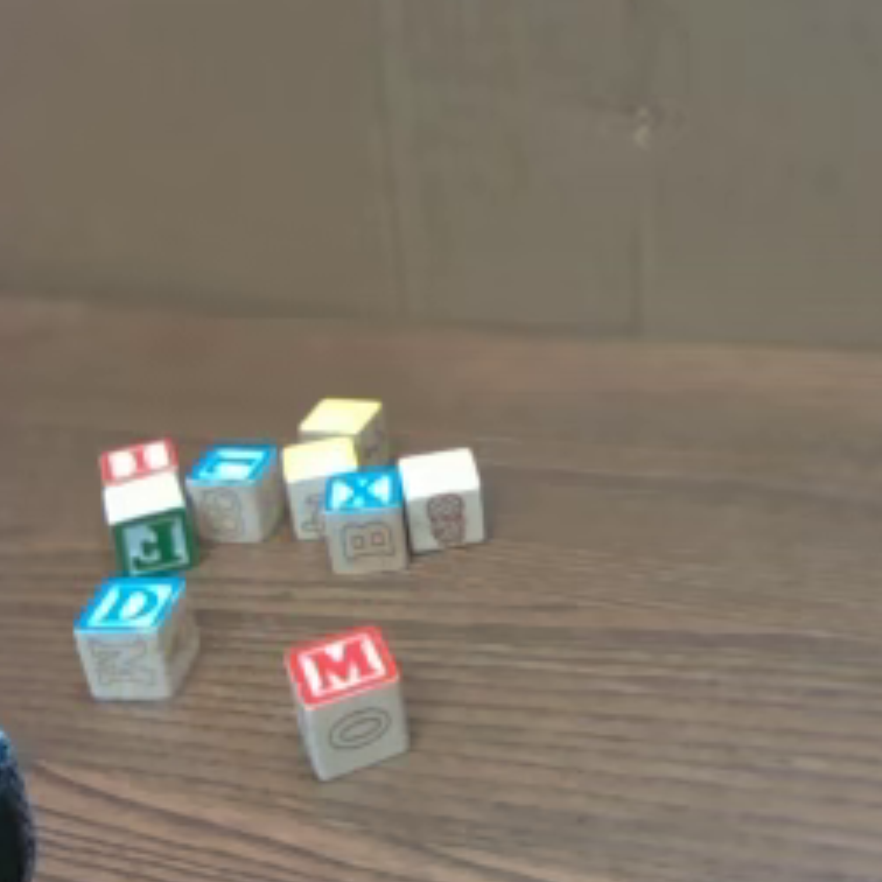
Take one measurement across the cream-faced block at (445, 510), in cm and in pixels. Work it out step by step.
Actual size ≈ 3.9 cm
Opposite edges: (437, 454), (451, 548)
Size in the image = √((451 − 437)² + (548 − 454)²) = 95 px
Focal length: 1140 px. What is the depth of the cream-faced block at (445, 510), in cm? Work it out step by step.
Depth = focal length × actual size / size in the image = 1140 × 3.9 / 95 = 46.8 cm
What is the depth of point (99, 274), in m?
0.767
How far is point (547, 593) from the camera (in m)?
0.436
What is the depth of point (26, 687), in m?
0.401
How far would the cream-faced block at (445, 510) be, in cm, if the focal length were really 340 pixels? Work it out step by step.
Depth = focal length × actual size / size in the image = 340 × 3.9 / 95 = 14.0 cm
